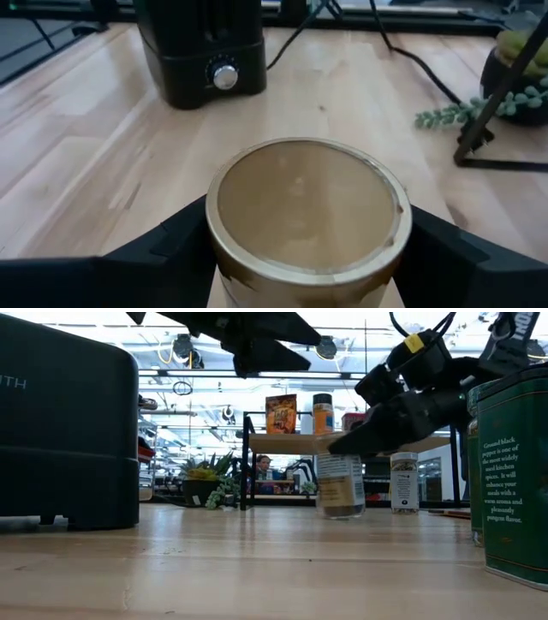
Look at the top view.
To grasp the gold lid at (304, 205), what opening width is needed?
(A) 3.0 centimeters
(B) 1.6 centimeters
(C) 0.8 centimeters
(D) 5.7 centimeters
(D) 5.7 centimeters
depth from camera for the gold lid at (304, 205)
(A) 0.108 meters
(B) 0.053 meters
(A) 0.108 meters
